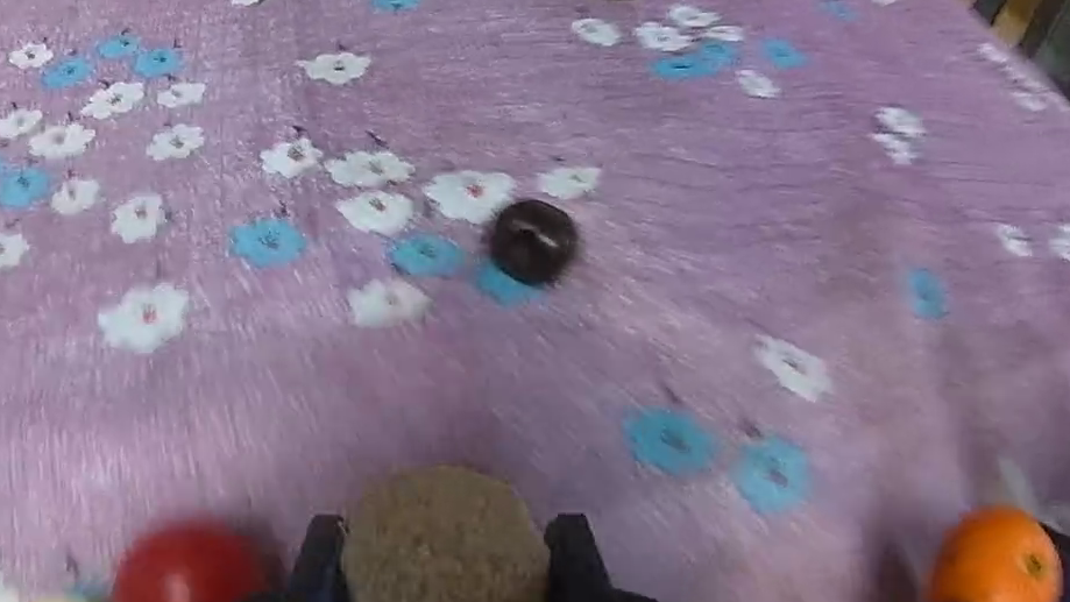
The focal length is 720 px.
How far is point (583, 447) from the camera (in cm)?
17.2
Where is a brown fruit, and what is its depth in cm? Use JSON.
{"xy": [443, 573], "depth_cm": 10.3}
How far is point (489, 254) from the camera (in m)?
0.201
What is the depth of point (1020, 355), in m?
0.205
